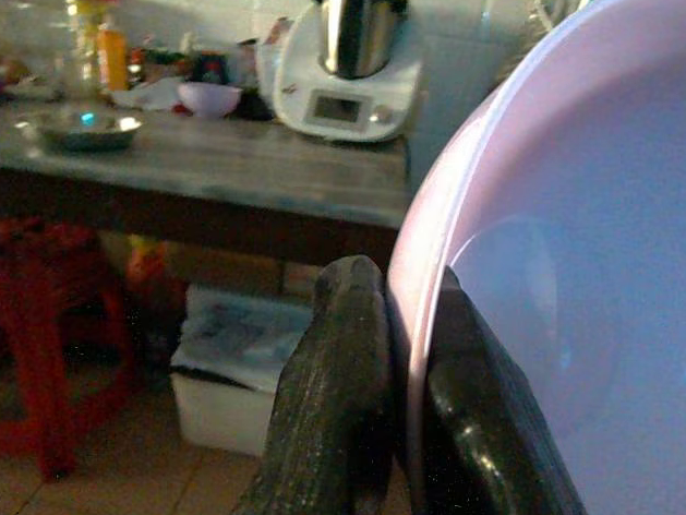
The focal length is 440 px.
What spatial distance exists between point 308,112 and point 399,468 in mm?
862

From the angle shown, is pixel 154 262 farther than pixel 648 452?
Yes

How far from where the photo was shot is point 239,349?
96.7 centimetres

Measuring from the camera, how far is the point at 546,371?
130 millimetres

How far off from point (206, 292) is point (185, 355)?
0.206m

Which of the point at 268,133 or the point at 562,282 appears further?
the point at 268,133

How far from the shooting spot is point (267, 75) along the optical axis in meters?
1.057

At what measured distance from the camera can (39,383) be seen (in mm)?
863

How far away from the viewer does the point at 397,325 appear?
0.072 m

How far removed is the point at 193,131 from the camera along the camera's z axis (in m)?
0.823

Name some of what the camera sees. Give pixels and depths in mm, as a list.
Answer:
- white kitchen appliance (347, 75): 884 mm

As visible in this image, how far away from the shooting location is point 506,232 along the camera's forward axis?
12.2 cm

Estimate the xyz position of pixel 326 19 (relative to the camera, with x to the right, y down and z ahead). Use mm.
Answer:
(-32, -466, 860)

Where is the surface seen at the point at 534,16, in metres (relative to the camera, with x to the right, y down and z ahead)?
(0.391, -0.490, 0.899)

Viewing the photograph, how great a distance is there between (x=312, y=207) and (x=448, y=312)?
457mm

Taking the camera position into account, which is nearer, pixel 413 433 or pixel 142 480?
pixel 413 433

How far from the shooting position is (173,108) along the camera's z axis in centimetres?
101.6

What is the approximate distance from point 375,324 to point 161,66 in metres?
1.123
